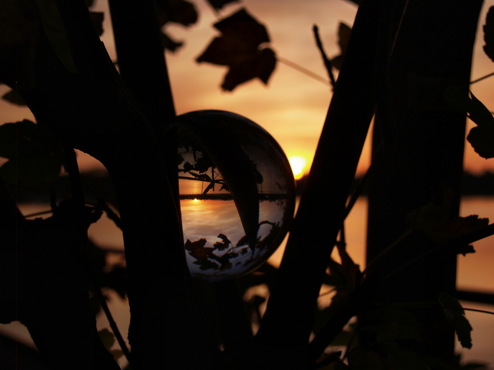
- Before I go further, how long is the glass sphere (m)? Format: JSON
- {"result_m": 0.074}
